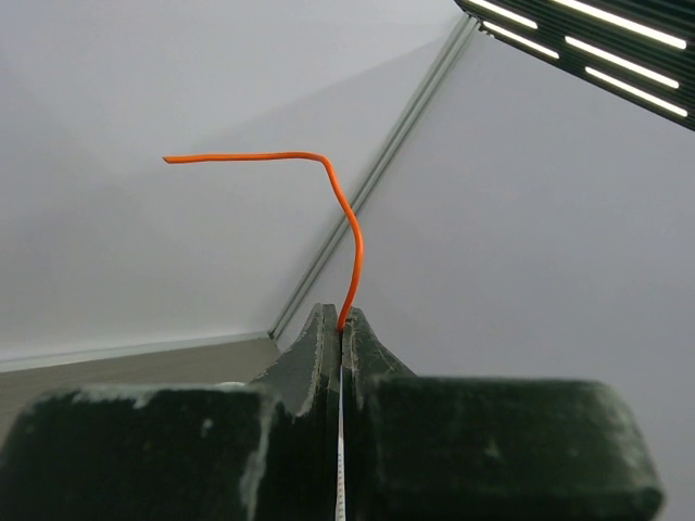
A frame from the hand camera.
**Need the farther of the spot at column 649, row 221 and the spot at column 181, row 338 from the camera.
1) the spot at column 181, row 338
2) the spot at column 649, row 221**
1

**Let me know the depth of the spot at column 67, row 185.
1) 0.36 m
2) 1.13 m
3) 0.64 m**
3

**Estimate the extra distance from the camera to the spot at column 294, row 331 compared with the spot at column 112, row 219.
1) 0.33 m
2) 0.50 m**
2

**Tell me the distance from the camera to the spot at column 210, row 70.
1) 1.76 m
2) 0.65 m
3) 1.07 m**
2

